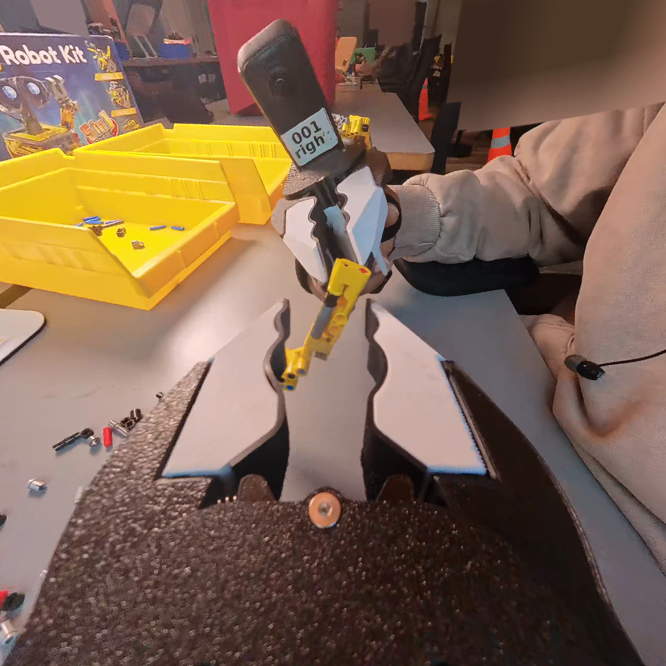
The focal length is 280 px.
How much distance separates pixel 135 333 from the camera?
292 millimetres

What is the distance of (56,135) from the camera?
1.446 ft

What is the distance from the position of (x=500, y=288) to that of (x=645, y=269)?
16.4cm

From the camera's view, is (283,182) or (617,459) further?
(283,182)

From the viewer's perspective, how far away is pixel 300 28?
0.72 metres

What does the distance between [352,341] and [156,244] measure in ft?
1.13

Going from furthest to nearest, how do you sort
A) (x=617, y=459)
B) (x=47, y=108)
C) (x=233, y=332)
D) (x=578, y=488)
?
1. (x=47, y=108)
2. (x=233, y=332)
3. (x=578, y=488)
4. (x=617, y=459)

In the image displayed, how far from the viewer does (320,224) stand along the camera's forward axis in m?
0.20

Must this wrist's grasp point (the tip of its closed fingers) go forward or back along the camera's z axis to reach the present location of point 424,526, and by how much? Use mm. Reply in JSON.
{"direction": "back", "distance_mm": 103}

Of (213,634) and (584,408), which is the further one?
(584,408)

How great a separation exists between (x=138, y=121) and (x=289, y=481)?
2.246 ft

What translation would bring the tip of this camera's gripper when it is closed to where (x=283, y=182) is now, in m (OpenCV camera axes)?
(-0.085, -0.242, 0.325)

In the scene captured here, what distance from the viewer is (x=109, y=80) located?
1.536ft

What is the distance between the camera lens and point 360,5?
3.35m

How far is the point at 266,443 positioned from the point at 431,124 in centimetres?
421.9

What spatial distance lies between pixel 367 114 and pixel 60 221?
875 millimetres

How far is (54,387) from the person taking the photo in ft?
0.80

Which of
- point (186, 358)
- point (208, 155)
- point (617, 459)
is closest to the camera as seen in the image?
point (617, 459)

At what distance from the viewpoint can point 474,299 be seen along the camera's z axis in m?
0.33

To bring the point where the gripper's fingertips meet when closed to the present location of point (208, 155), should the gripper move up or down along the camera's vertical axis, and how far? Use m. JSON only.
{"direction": "up", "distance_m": 0.355}

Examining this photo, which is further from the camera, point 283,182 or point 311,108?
point 283,182

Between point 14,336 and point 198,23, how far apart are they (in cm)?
575.6

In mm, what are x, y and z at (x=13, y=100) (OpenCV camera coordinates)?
(-450, -328, 394)

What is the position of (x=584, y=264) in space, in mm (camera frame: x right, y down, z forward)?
(207, -57, 230)

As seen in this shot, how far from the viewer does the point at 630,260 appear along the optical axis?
0.605 feet

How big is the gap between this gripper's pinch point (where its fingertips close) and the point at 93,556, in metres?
0.12

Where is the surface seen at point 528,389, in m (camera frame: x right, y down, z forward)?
(0.169, 0.048, 0.242)
